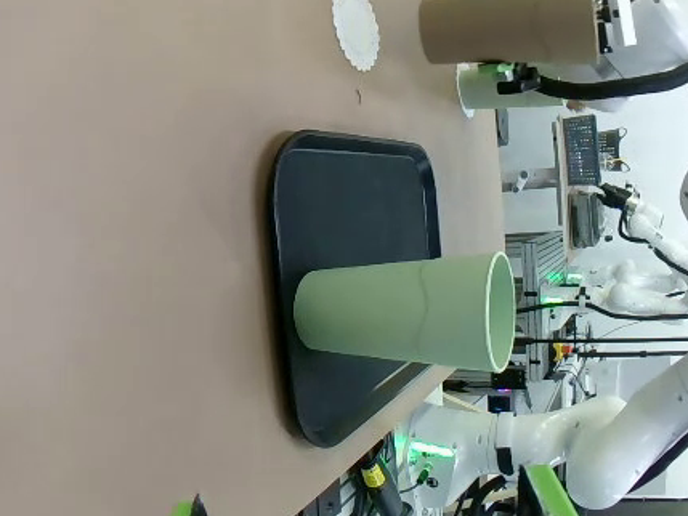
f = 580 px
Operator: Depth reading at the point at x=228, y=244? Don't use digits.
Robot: Three hundred ninety-one millimetres.
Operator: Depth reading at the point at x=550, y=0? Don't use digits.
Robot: Four hundred thirty-four millimetres.
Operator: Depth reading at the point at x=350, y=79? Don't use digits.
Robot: Five hundred fifty millimetres.
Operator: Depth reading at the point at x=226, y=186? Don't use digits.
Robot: Three hundred ninety millimetres.
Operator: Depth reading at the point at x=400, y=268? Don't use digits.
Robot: Four hundred twenty-two millimetres.
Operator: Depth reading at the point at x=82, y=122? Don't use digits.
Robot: Two hundred eighty-one millimetres.
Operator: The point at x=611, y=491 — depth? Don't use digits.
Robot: Seven hundred sixty-six millimetres.
